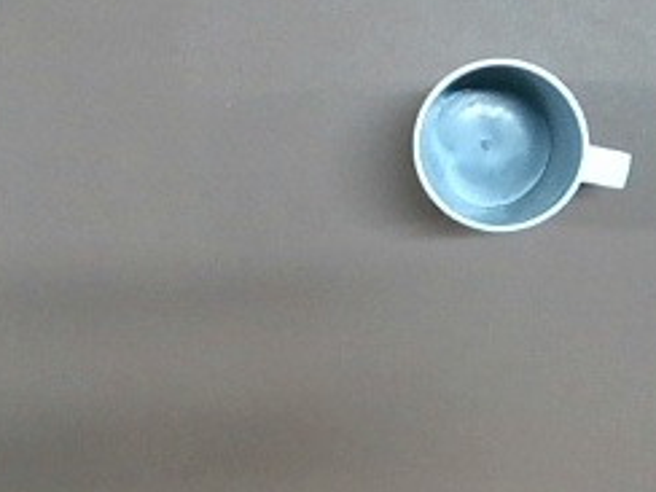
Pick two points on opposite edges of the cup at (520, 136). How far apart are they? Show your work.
True size ≈ 9.7 cm
Endpoints: (420, 181), (580, 110)
Apparent size = √((580 - 420)² + (181 - 110)²) = 175 px
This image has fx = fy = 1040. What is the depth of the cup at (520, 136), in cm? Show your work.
Distance = focal length × true size / apparent size = 1040 × 9.7 / 175 = 57.6 cm
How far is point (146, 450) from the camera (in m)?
0.615
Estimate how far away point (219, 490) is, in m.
0.618
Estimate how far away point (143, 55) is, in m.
0.581
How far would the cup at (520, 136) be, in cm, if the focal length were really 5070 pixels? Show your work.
Distance = focal length × true size / apparent size = 5070 × 9.7 / 175 = 281.0 cm
